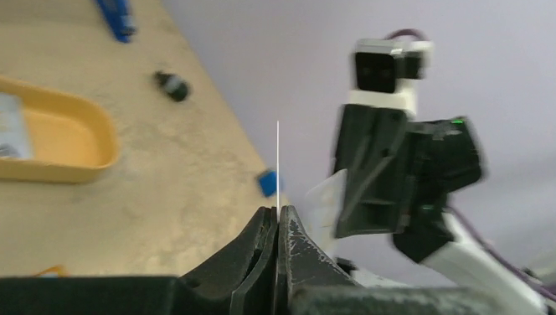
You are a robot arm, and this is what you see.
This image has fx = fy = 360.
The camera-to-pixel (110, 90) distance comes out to fifty-six centimetres.
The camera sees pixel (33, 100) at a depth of forty-two centimetres.
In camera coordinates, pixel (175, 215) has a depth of fifty-three centimetres.
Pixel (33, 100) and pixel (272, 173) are forty-two centimetres apart.
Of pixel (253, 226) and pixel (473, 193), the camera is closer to pixel (253, 226).
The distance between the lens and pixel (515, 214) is sixty-five centimetres.
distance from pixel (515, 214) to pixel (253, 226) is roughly seventy-one centimetres
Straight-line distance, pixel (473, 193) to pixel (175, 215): fifty-five centimetres.
